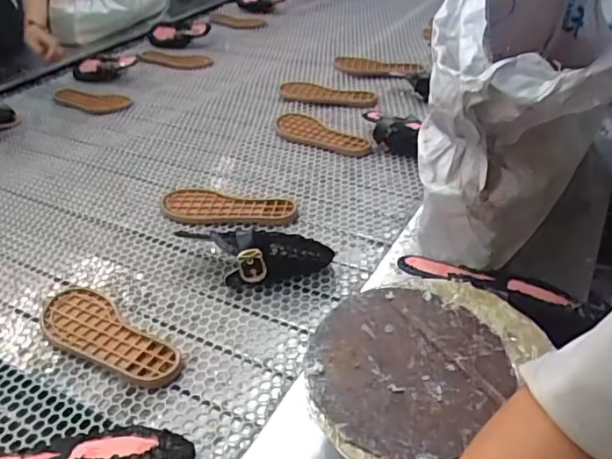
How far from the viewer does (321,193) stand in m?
0.896

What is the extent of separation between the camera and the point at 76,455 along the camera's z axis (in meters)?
0.488

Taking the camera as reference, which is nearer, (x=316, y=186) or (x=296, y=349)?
(x=296, y=349)

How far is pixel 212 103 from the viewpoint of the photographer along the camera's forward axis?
3.969 feet

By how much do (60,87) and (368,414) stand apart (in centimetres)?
116.0

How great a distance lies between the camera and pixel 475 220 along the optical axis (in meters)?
0.602

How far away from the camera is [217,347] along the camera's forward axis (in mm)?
645

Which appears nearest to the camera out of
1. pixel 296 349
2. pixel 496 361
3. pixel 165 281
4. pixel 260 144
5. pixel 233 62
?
pixel 496 361

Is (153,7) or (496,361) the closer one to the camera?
(496,361)

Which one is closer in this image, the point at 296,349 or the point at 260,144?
the point at 296,349

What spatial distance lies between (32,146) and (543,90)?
3.184 ft

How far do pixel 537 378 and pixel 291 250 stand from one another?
429mm

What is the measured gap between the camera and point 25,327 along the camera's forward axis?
0.700 m

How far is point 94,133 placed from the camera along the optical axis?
1.107 metres

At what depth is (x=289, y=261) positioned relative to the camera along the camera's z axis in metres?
0.724

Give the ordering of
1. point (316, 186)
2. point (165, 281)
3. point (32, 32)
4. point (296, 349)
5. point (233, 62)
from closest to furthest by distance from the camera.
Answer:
point (296, 349), point (165, 281), point (316, 186), point (32, 32), point (233, 62)

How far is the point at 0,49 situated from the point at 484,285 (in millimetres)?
1307

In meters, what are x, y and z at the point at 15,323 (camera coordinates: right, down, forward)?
(-0.372, 0.120, 0.709)

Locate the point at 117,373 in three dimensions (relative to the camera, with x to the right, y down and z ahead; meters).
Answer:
(-0.212, 0.162, 0.622)

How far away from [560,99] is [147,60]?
3.815ft

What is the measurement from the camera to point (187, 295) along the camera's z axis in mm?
719

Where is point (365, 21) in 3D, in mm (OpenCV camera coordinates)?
(206, -718, 1820)

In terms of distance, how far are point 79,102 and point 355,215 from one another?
0.749 metres
